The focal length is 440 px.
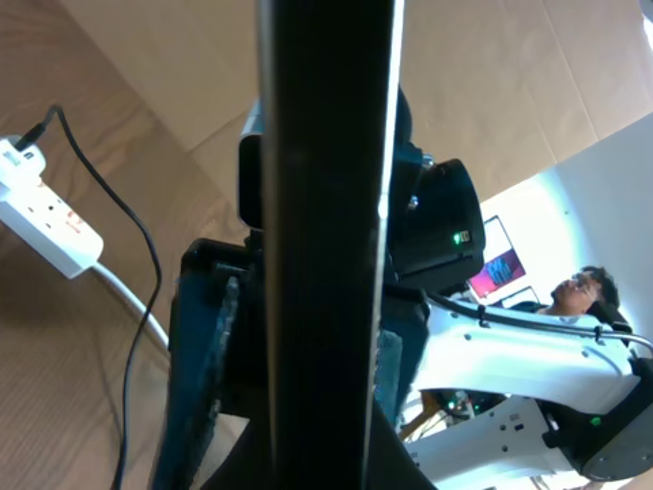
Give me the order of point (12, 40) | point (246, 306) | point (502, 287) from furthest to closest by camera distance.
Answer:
point (502, 287), point (12, 40), point (246, 306)

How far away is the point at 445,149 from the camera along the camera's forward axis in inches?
32.40

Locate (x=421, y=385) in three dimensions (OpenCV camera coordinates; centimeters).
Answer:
(6.5, 9.7, 30.3)

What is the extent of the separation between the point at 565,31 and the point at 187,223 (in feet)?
2.28

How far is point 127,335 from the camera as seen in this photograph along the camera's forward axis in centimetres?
50.6

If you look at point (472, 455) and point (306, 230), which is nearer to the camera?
point (306, 230)

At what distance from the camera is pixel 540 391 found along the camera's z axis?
317mm

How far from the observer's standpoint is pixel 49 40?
657mm

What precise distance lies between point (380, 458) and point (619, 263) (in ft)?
14.34

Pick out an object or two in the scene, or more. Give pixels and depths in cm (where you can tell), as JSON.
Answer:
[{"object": "socket", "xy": [2, 184], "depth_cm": 40.2}, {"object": "white cord", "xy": [134, 296]}]

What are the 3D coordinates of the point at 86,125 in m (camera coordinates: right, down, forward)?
(-0.349, -0.173, 0.635)

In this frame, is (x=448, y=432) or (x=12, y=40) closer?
(x=448, y=432)

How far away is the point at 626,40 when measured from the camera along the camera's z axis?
716 mm

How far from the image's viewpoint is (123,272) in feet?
1.81

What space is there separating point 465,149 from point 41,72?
27.25 inches

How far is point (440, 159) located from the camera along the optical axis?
0.83m

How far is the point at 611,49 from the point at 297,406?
0.88 m

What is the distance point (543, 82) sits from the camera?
0.76m
